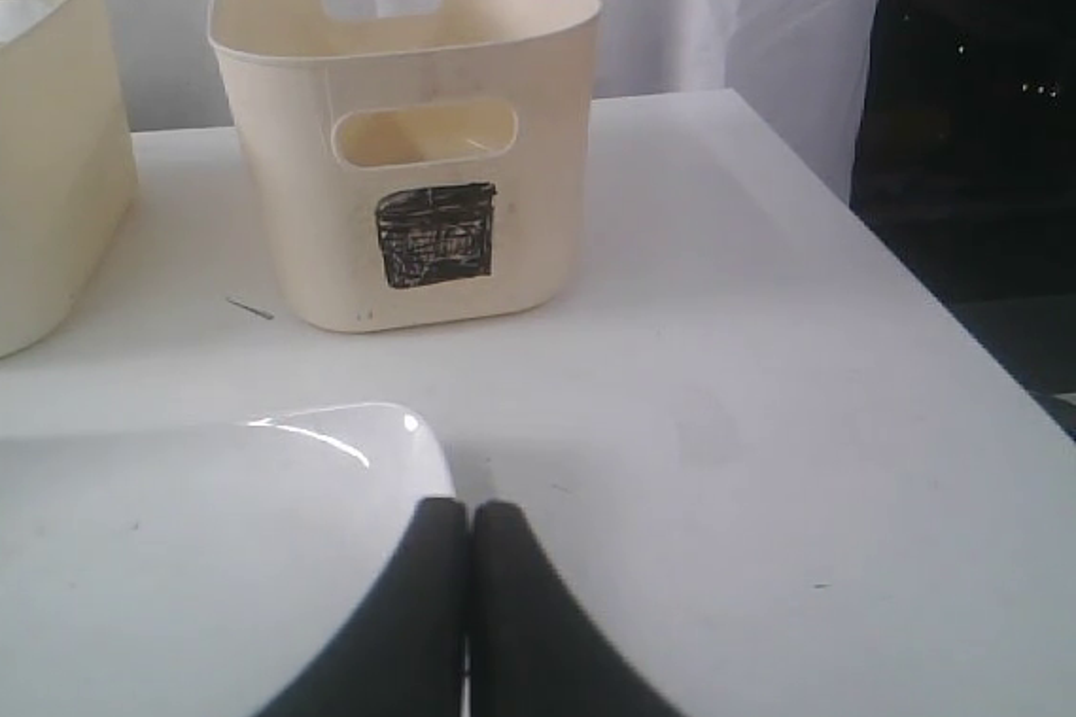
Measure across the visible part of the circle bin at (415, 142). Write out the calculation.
Physical size ≈ 15.2 cm
Edge pixels: (240, 144), (588, 110)
Apparent size = √((588 - 240)² + (144 - 110)²) = 350 px
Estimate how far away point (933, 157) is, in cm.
184.0
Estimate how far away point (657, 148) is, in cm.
63.1
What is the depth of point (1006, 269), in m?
1.641
